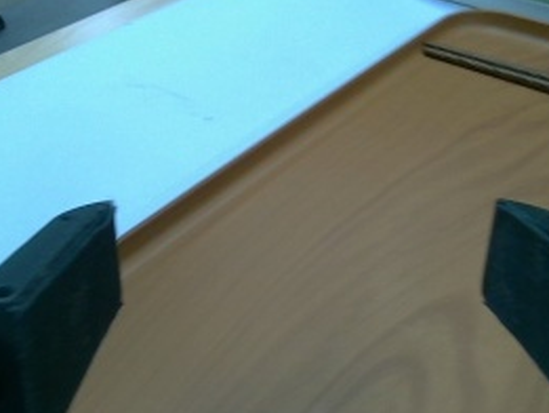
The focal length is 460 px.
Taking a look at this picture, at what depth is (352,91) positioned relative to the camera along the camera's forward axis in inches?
11.10

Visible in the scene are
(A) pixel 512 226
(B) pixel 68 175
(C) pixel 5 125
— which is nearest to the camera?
(A) pixel 512 226

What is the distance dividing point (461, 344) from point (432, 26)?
236 mm

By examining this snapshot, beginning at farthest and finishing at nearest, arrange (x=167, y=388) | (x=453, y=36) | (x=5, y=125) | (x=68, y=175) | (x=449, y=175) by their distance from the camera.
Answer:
(x=453, y=36) > (x=5, y=125) > (x=68, y=175) > (x=449, y=175) > (x=167, y=388)

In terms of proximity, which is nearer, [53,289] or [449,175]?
[53,289]

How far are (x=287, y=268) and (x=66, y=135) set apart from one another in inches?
6.94

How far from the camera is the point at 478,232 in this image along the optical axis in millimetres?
208

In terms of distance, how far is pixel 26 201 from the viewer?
0.245 meters

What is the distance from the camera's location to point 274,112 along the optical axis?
0.939ft

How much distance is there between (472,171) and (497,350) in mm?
97

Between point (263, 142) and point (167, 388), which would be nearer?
point (167, 388)

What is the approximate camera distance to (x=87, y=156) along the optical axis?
26.8 cm

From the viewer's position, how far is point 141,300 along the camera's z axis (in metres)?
0.195

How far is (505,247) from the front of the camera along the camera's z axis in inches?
3.67

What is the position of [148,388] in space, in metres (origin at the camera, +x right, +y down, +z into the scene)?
(-0.047, 0.068, 0.169)

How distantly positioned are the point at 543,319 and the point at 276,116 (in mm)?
218

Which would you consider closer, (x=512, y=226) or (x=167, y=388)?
(x=512, y=226)

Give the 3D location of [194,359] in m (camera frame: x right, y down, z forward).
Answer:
(-0.031, 0.059, 0.176)

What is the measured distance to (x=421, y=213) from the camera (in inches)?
8.59

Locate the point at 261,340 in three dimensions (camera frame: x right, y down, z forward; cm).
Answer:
(-0.5, 5.2, 18.0)

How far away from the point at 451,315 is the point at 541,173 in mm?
99

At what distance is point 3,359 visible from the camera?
0.205 feet

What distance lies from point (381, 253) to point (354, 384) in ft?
0.198
